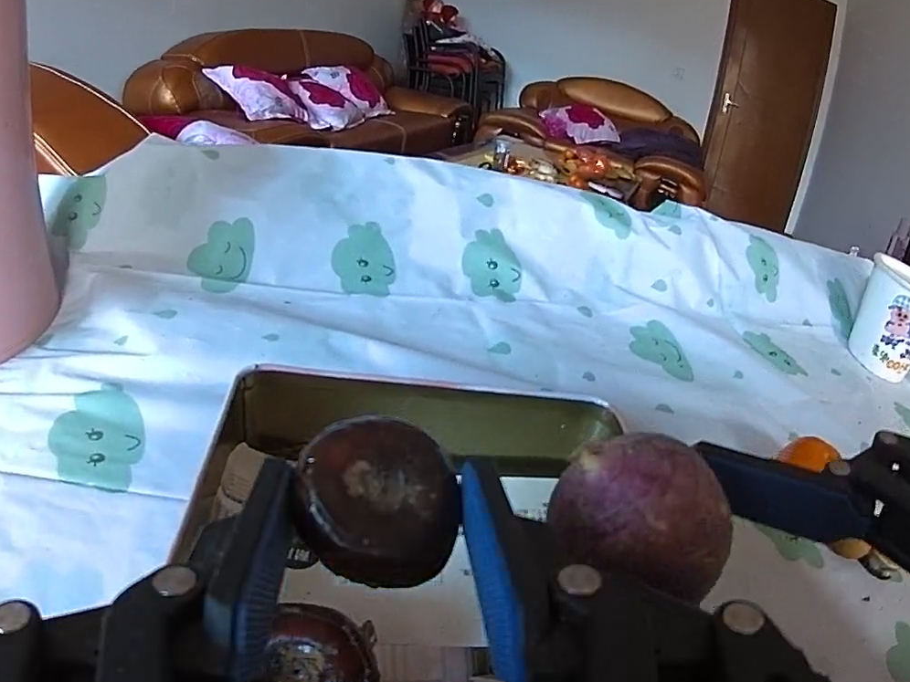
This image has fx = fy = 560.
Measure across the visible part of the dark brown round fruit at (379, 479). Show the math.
Real span ~ 3.6 cm
Edges: (370, 586), (385, 417)
Apparent span = sqrt((385 - 370)**2 + (586 - 417)**2) = 170 px
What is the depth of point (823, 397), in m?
0.315
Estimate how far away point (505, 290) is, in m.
0.386
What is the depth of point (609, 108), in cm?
345.1
